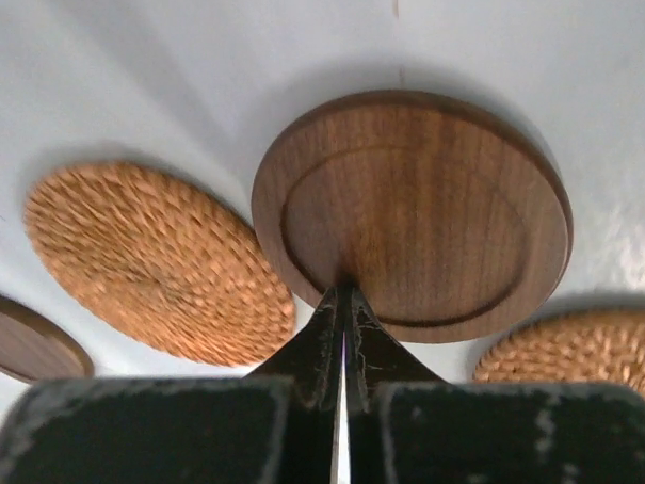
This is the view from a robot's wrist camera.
> Please report the distance between the lens and the dark brown wooden coaster @ (412, 212). (in m) Just the number.
0.118
> Which is further into the scene, the surface at (268, 174) or the surface at (196, 4)?
surface at (268, 174)
> Tell me: the surface at (146, 258) or the surface at (371, 150), which is nearer the camera?
surface at (371, 150)
> What is the Euclidean distance between the surface at (196, 4) and the surface at (371, 150)? (in m) Just the number.
0.052
